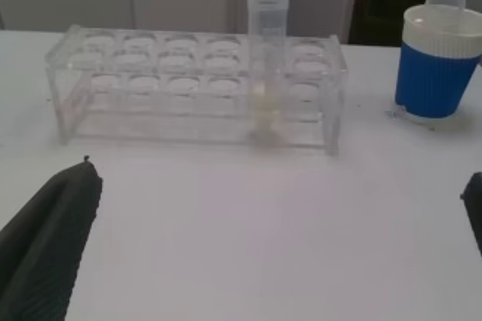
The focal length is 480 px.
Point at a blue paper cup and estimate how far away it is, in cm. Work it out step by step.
Position in the image: (447, 31)
Endpoints: (439, 118), (451, 6)
Size in the image = sqrt((451 - 439)^2 + (118 - 6)^2) = 113 px
Actual size: about 9.8 cm
Depth = focal length * actual size / size in the image = 480 * 9.8 / 113 = 41.6 cm
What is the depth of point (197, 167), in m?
0.39
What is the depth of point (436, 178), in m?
0.39
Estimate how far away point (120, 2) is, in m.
1.34
